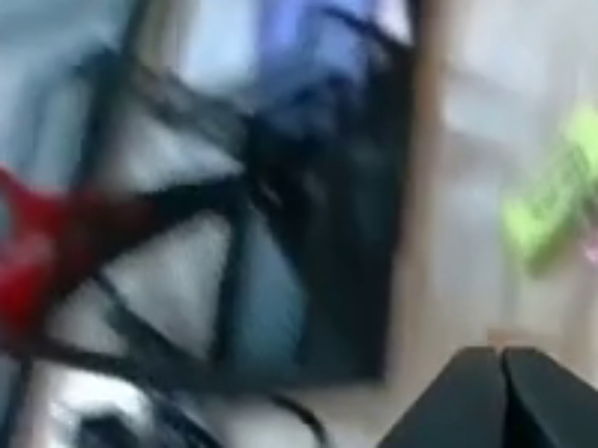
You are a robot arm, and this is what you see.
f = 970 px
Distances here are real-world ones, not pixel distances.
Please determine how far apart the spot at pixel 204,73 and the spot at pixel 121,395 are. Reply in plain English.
Straight line: 16.4 centimeters.

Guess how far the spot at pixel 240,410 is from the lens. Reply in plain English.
About 38.1 centimeters from the camera.

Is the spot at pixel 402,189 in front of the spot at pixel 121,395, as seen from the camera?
Yes

